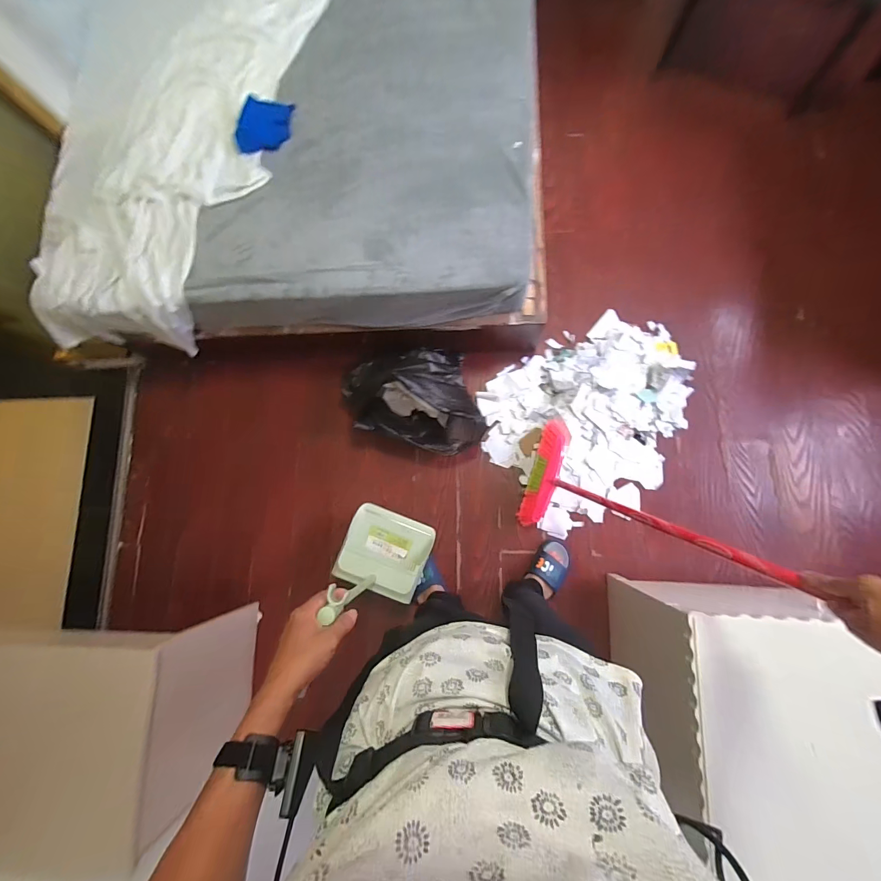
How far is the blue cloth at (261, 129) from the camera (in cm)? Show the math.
Endpoints: (235, 127), (291, 127)
Real span ≈ 16.8 cm
Apparent span = 291 − 235 = 56 px
Focal length ≈ 390 px
Depth = focal length × real span / apparent span = 390 × 16.8 / 56 = 117.0 cm
